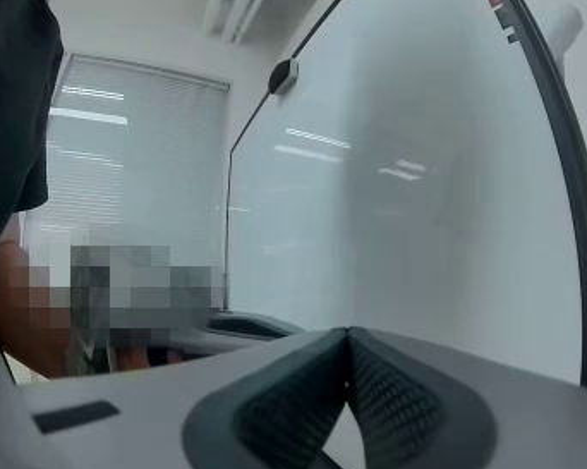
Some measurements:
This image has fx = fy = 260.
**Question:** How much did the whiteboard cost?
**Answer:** I can't tell the whiteboard's price from a photo.

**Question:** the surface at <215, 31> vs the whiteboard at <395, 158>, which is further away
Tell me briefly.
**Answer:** That's the surface at <215, 31>.

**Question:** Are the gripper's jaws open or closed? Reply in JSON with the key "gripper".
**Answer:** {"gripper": "closed"}

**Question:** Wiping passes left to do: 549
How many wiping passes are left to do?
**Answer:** 549 wiping passes.

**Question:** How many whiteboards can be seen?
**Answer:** There is one whiteboard in view.

